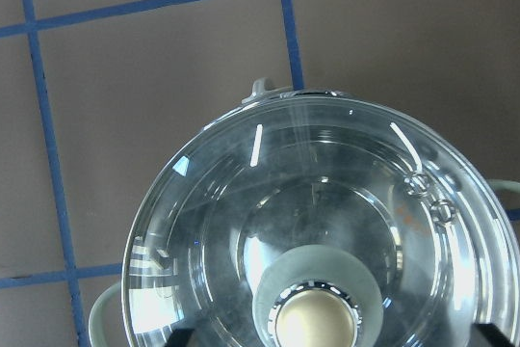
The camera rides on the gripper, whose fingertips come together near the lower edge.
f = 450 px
From the wrist camera view, how far is the lid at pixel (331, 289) from the fingertips?
5.4 centimetres

